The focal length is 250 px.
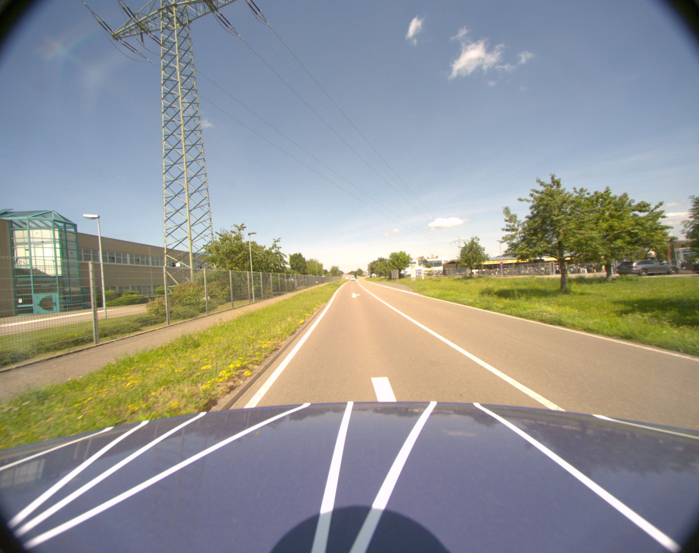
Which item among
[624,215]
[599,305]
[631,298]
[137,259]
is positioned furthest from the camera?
[137,259]

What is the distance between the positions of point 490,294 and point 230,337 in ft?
48.6

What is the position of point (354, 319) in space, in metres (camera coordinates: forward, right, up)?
(9.63, 0.15, -1.59)

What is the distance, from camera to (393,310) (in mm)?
12185

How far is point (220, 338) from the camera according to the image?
21.7ft

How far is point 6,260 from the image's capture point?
25.7 m

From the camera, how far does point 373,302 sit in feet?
51.5

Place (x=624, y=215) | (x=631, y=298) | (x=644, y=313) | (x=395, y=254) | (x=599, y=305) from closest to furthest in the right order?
(x=644, y=313)
(x=599, y=305)
(x=631, y=298)
(x=624, y=215)
(x=395, y=254)

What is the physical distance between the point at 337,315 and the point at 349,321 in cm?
177

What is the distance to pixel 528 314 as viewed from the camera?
8525 millimetres

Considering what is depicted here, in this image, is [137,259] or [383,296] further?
[137,259]

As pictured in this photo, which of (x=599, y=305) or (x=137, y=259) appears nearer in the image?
(x=599, y=305)

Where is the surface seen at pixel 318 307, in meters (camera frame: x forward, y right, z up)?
(12.51, -1.65, -1.46)

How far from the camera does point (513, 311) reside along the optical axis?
9376 millimetres

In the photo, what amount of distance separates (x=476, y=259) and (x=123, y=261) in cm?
5390

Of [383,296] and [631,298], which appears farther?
[383,296]

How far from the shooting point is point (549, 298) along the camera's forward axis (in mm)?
12254

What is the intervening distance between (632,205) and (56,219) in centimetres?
5241

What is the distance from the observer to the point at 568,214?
38.6 feet

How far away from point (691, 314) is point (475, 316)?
5783mm

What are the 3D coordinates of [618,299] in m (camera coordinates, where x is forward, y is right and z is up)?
(10.47, 11.40, -0.85)

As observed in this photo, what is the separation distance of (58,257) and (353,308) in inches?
1442

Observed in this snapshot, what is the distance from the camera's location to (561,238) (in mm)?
10486
